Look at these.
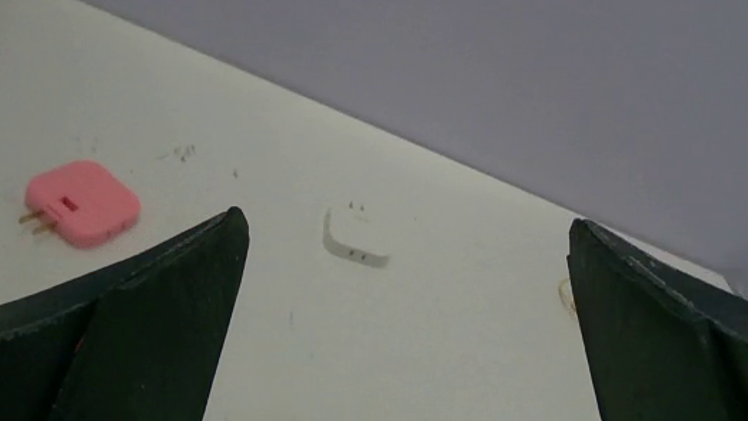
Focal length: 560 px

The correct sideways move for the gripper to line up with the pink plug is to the left.
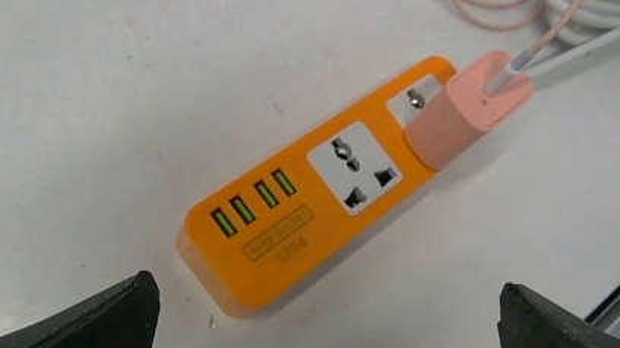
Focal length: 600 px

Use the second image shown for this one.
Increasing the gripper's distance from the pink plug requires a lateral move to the left.
